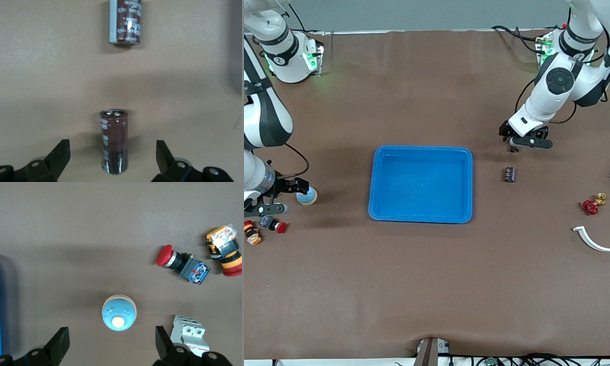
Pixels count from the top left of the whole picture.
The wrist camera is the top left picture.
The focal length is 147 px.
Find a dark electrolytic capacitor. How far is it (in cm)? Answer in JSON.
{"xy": [113, 142], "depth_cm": 14.2}
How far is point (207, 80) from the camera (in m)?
0.166
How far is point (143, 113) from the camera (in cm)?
16.7
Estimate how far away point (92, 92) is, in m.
0.160
